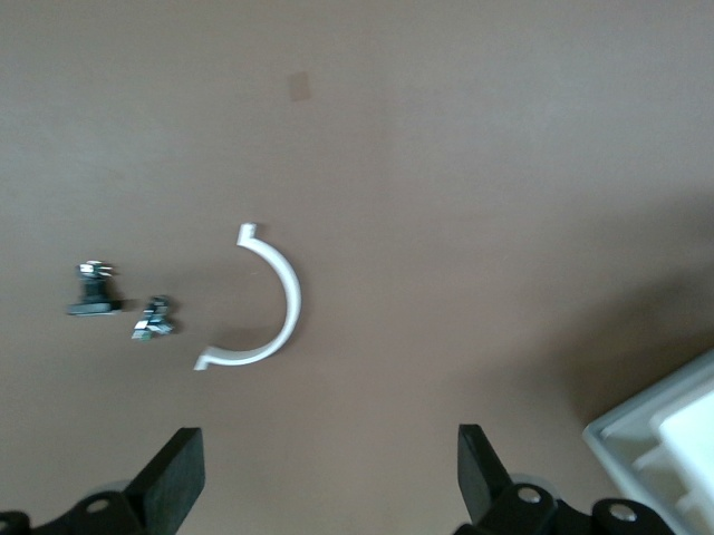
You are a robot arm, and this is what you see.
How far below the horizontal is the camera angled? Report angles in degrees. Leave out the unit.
79
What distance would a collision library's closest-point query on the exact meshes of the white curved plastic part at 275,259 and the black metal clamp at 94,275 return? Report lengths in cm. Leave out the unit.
11.2
